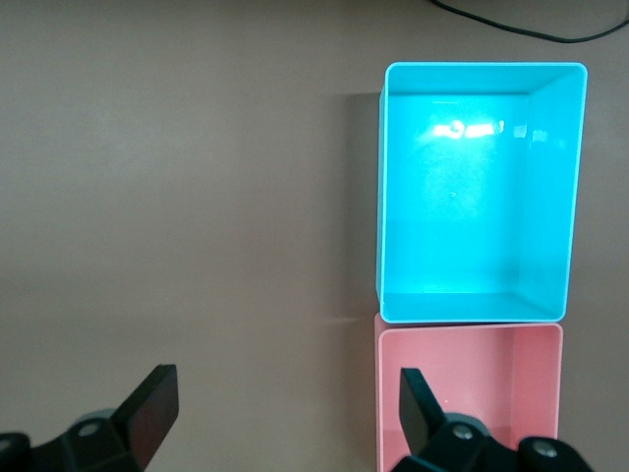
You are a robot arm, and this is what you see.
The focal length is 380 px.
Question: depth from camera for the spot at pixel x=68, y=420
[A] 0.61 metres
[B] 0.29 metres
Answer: [A] 0.61 metres

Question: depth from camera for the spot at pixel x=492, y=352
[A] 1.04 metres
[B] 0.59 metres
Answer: [B] 0.59 metres

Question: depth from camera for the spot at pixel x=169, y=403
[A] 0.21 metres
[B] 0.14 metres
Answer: [B] 0.14 metres

